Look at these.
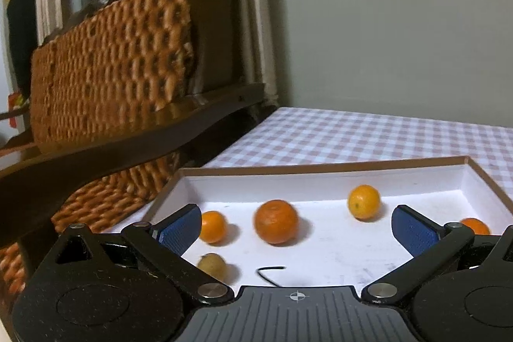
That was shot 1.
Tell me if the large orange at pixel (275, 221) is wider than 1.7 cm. yep
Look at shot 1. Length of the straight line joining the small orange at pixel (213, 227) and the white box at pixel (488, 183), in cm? Just about 27.1 cm.
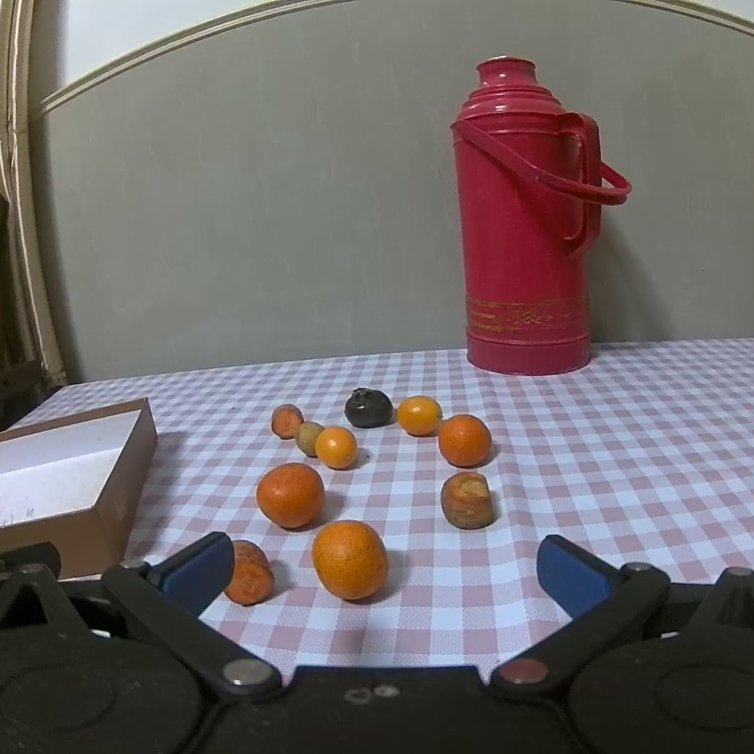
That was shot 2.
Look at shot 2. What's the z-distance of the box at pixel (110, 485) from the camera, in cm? Estimated at 26.6 cm.
